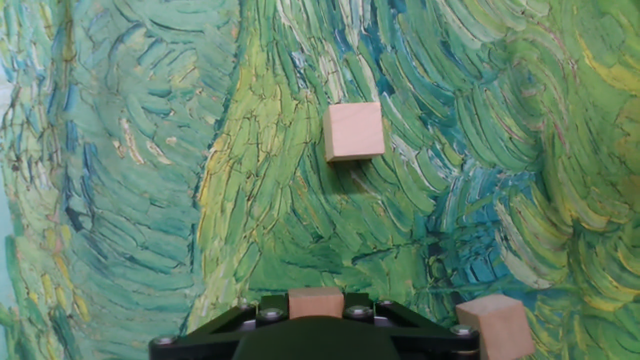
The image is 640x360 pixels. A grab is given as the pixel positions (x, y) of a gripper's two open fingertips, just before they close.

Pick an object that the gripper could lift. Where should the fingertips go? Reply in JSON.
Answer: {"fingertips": [[307, 137], [390, 134]]}

